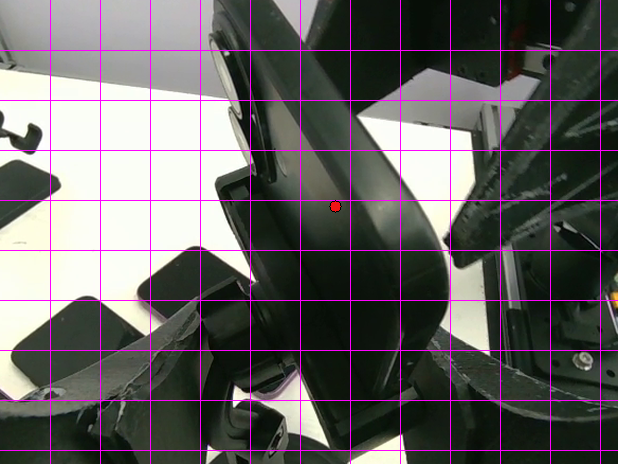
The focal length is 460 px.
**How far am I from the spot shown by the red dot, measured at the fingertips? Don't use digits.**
Three inches.

